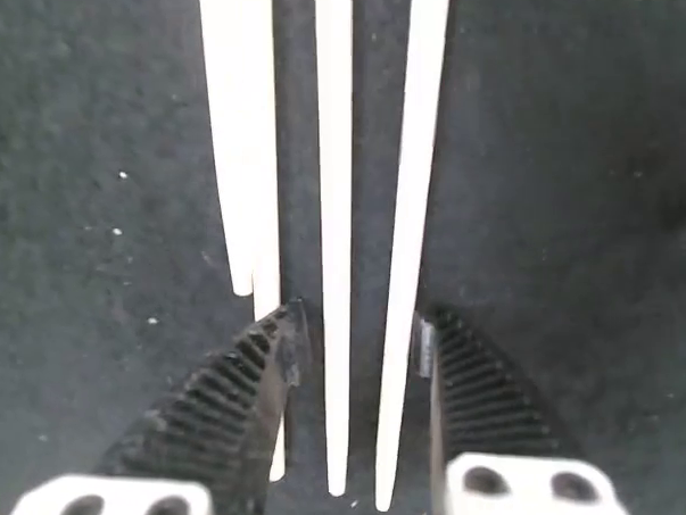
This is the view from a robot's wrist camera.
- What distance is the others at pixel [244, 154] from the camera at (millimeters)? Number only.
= 101
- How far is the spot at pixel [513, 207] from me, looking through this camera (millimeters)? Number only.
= 108
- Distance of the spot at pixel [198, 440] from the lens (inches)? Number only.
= 3.5
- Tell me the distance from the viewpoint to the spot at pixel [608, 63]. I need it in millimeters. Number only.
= 95
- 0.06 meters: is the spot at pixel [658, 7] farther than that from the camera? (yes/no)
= Yes
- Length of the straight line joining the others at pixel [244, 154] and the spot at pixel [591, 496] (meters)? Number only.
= 0.082
